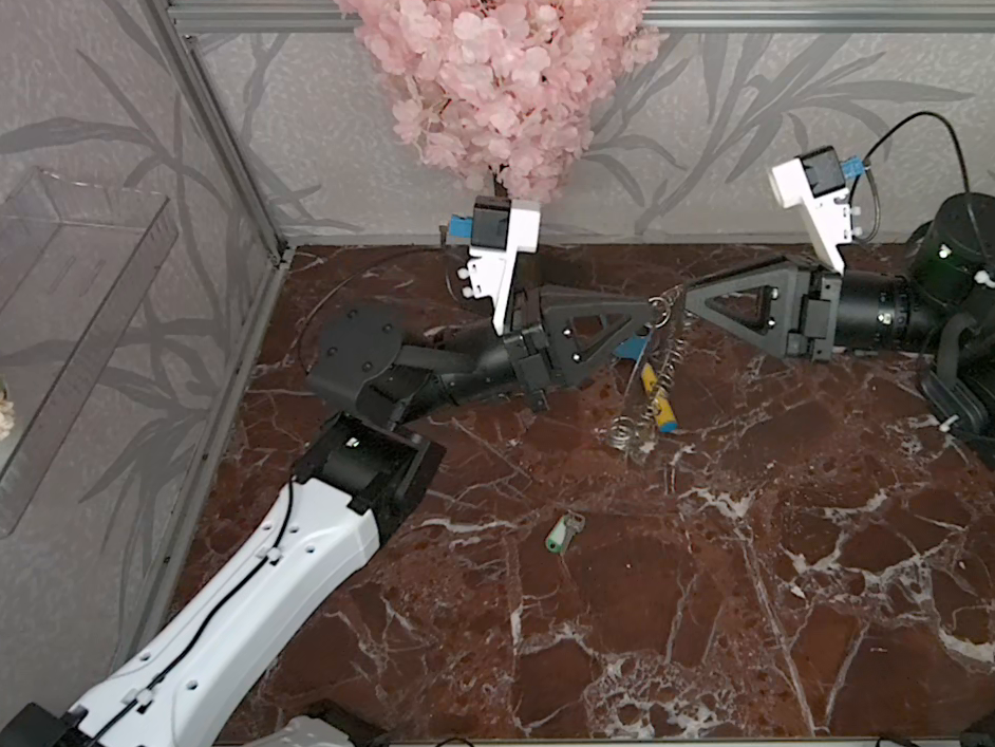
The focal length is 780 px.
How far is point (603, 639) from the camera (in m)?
0.85
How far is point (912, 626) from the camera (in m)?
0.86
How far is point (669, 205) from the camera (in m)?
1.23
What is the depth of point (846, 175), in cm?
55.1
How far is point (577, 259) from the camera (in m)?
1.22
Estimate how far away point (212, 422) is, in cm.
108.5
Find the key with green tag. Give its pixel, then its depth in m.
(567, 526), 0.929 m
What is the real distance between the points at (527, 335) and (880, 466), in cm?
63.7
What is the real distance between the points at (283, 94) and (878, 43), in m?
0.80
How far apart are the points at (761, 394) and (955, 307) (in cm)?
55.2
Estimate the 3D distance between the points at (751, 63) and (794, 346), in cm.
61.3
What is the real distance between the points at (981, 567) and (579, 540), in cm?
46.9
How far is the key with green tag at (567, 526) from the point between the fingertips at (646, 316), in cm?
44.4
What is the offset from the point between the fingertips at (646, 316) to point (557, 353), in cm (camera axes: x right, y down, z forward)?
-6.5, 2.6, -1.6
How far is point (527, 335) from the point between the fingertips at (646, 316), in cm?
9.8
